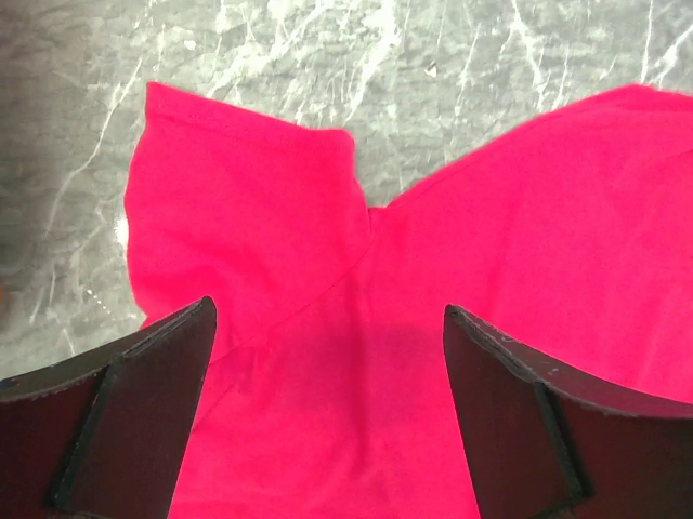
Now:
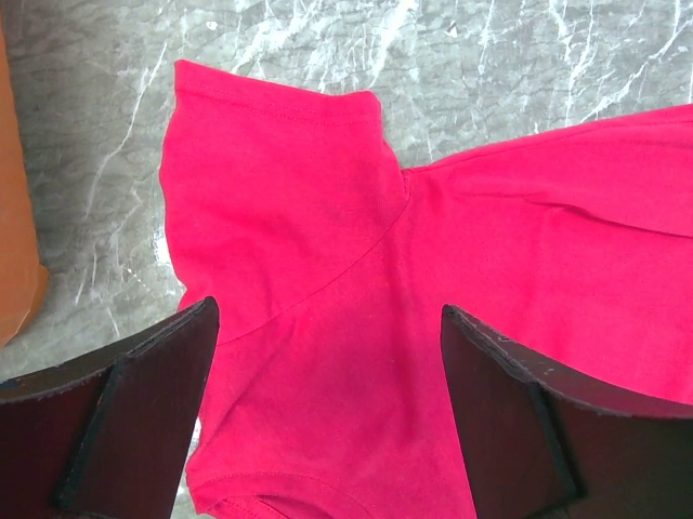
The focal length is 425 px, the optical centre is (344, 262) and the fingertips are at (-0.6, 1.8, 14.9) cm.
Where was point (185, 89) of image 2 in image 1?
[156, 112]
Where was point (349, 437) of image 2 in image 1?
[302, 466]
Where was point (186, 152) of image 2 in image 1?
[154, 176]
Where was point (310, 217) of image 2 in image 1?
[276, 249]
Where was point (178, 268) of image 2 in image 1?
[138, 294]
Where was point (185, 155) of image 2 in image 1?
[153, 178]
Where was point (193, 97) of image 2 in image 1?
[164, 121]
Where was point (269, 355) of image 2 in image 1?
[227, 385]
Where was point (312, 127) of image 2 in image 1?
[284, 157]
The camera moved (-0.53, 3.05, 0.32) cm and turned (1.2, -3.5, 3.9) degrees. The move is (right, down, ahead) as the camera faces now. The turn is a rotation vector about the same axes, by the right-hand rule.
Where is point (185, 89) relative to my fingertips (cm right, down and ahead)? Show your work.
Same point in image 1: (156, 112)
Lens distortion: small
Without the rotation = (156, 112) rotated by (-1.2, 3.5, -3.9) degrees = (178, 137)
Disparity in y = 137 - 89 = 48 px
Pixels from centre = 137 - 262 = -125 px
Depth = (focal length * move down - pixels from centre * move ahead) / disparity = (425 * 3.05 - (-125) * 0.32) / 48 = (1296.25 - (-40)) / 48 = 1336.25 / 48 = 27.8 cm
Right of the camera: about -10.6 cm
Down from the camera: about -11.5 cm
Offset = (right, down, depth) - fingertips = (-10.6, -11.5, 27.8) - (-0.6, 1.8, 14.9) = (-10.0, -13.3, 12.9) cm
Would the fingertips close on that exact spot? no
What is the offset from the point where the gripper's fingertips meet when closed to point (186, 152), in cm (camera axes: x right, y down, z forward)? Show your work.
Same point in image 1: (154, 176)
Lens distortion: small
Without the rotation = (154, 176) rotated by (-1.2, 3.5, -3.9) degrees = (180, 199)
Disparity in y = 199 - 152 = 47 px
Pixels from centre = 199 - 262 = -63 px
Depth = (focal length * move down - pixels from centre * move ahead) / disparity = (425 * 3.05 - (-63) * 0.32) / 47 = (1296.25 - (-20.16)) / 47 = 1316.41 / 47 = 28.0 cm
Right of the camera = (x - centre x) * depth / focal length = (186 - 344) * 28.0 / 425 = -10.4 cm
Down from the camera = (y - centre y) * depth / focal length = (152 - 262) * 28.0 / 425 = -7.2 cm
Offset = (right, down, depth) - fingertips = (-10.4, -7.2, 28.0) - (-0.6, 1.8, 14.9) = (-9.8, -9.0, 13.1) cm
Would the fingertips close on that exact spot? no
